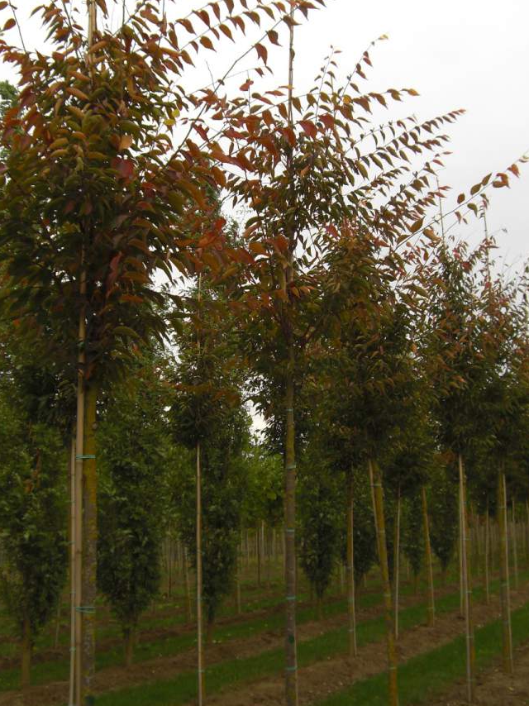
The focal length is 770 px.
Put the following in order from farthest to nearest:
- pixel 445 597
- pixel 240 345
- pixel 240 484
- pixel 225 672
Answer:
pixel 445 597, pixel 240 484, pixel 225 672, pixel 240 345

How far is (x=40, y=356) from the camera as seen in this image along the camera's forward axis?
4.33m

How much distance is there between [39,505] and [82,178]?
8081 millimetres

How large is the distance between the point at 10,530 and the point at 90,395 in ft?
24.5

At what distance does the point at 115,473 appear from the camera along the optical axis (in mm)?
13717

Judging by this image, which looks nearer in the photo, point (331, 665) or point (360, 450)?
point (360, 450)

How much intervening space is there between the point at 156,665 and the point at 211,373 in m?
6.07

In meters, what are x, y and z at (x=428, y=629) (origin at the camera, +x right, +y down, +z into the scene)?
(3.51, 5.89, 16.69)

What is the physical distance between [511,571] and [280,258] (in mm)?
27175

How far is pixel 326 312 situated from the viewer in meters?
5.98

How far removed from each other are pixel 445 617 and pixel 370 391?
39.3 ft

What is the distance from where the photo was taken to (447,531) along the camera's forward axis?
2573 centimetres

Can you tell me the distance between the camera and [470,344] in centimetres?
1030

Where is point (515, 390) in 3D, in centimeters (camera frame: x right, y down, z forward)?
(380, 56, 1160)

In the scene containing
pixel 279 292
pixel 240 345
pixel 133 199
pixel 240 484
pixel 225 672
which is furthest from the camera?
pixel 240 484

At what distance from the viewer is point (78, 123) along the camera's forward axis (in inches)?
153

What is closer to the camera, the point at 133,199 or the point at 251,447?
the point at 133,199

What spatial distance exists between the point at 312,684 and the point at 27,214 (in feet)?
32.2

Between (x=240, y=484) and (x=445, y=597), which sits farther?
(x=445, y=597)

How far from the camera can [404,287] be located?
291 inches

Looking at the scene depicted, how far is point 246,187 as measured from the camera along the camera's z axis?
5594 mm

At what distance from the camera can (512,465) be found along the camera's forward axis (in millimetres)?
13933

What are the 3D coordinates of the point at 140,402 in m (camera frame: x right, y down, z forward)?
(-2.03, 0.80, 12.72)
